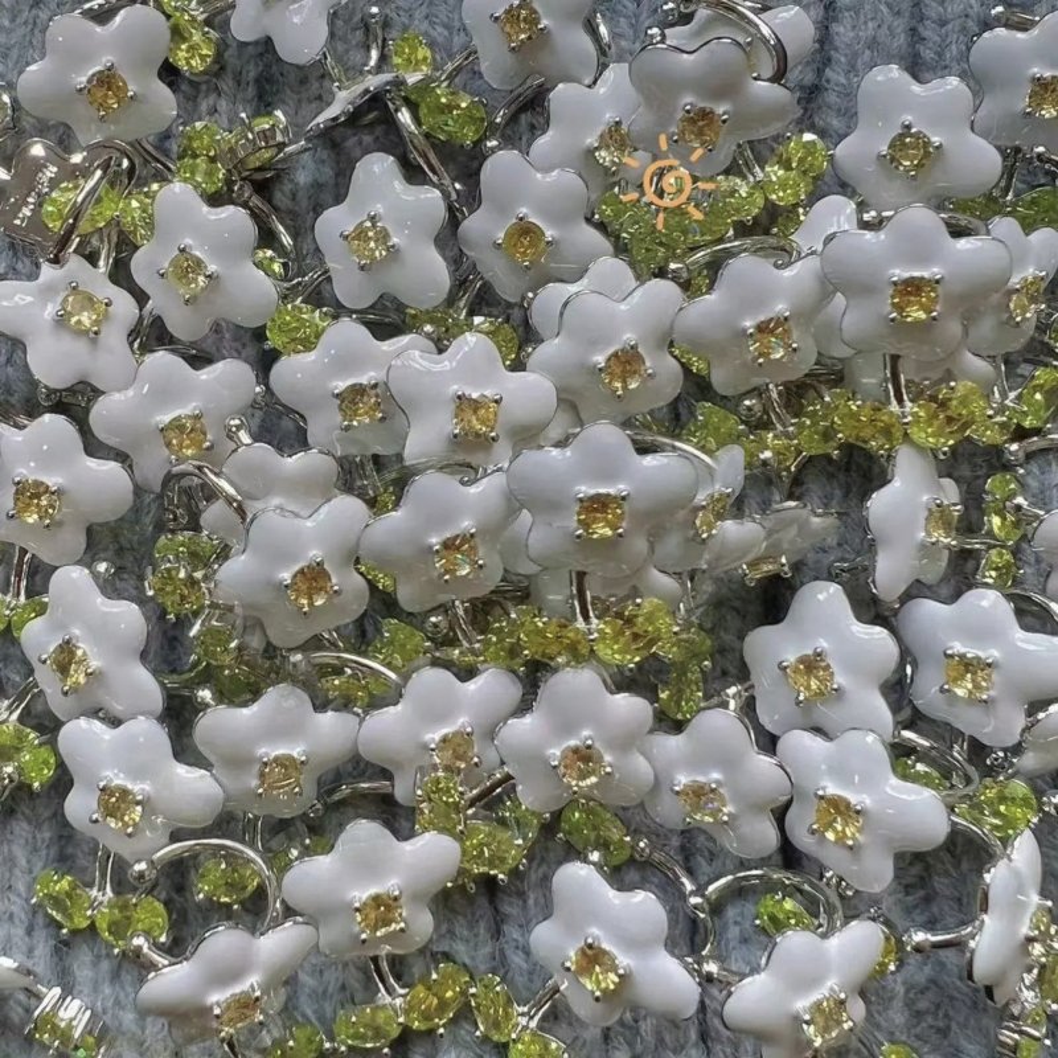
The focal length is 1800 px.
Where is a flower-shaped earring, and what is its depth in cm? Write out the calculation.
Position in the image: (598, 500)
Endpoints: (527, 509), (697, 486)
Size in the image = √((697 − 527)² + (509 − 486)²) = 172 px
True size ≈ 1.4 cm
Depth = focal length × true size ÷ size in the image = 1800 × 1.4 ÷ 172 = 14.7 cm
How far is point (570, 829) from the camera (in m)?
0.16
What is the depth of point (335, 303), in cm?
17.0
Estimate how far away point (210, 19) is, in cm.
17.0
